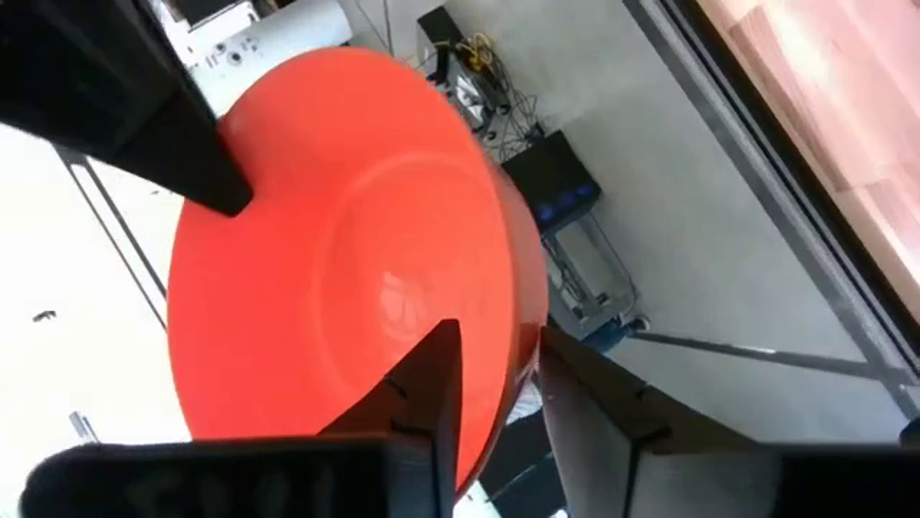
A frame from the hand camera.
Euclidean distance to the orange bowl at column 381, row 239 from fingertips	3.3 in
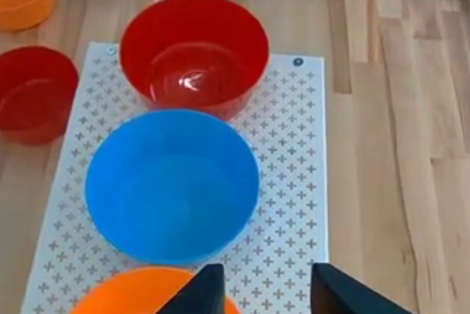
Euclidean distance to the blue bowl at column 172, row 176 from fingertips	10.6 in
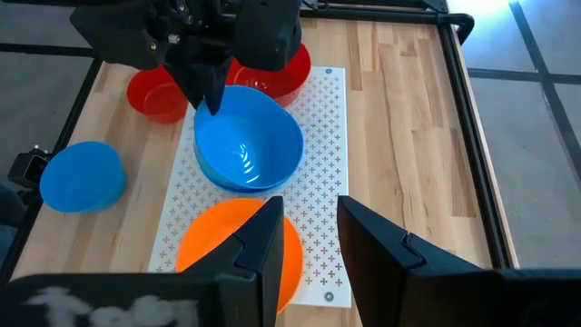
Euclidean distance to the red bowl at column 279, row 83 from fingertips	12.8 in
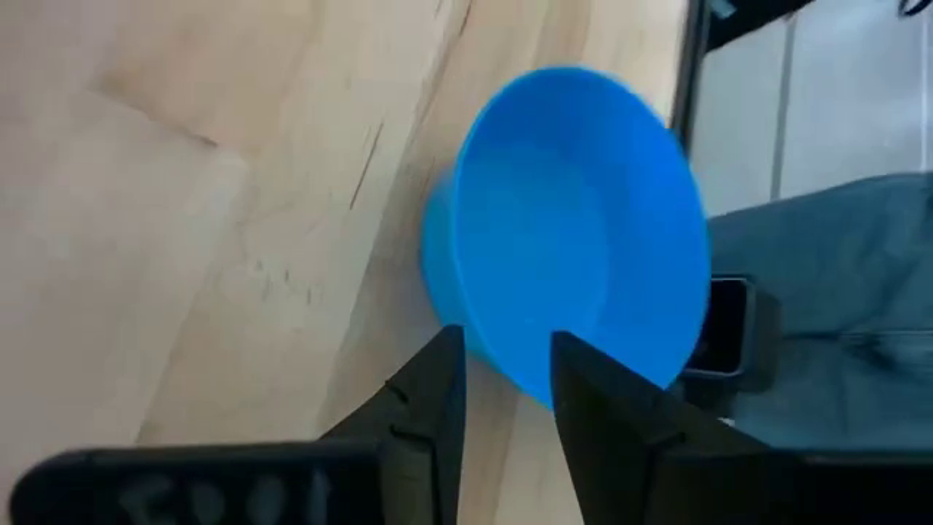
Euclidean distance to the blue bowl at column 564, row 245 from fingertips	4.2 in
